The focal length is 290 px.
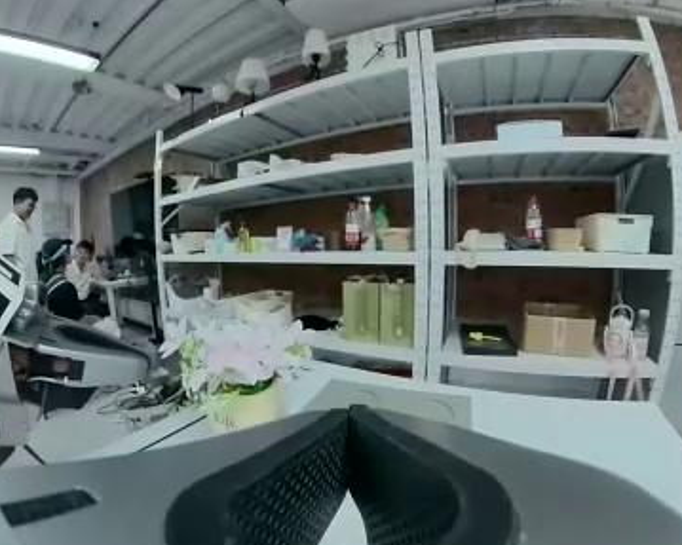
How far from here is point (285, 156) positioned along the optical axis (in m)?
2.089

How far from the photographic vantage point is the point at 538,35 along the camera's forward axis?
1230mm

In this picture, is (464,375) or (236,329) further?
(464,375)

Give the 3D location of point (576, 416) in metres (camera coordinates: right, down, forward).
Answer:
(0.387, 0.240, 0.365)

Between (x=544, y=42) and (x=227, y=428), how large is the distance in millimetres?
1502

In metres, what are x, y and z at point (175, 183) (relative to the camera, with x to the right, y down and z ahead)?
(-1.279, -0.687, 2.003)

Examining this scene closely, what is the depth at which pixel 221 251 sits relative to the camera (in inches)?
67.22

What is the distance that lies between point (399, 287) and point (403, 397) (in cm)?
81.4

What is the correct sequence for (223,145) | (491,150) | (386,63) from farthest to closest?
(223,145)
(386,63)
(491,150)

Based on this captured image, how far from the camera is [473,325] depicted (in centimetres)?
134.6

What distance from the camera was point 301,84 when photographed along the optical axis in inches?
78.84

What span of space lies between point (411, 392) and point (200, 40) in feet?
9.555

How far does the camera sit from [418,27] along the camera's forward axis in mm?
1473

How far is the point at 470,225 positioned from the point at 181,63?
2.902 meters

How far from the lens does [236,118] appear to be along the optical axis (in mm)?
1487

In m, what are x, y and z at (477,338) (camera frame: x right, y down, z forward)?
(0.601, 0.294, 1.179)

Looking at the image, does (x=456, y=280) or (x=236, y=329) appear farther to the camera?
(x=456, y=280)

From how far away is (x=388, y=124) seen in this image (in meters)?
1.658

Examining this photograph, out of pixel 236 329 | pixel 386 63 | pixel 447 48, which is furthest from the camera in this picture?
pixel 447 48

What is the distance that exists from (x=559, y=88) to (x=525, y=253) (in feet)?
3.171

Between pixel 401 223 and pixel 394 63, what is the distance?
0.922 m

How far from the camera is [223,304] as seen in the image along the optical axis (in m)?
1.756

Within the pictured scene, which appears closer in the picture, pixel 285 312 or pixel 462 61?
pixel 462 61
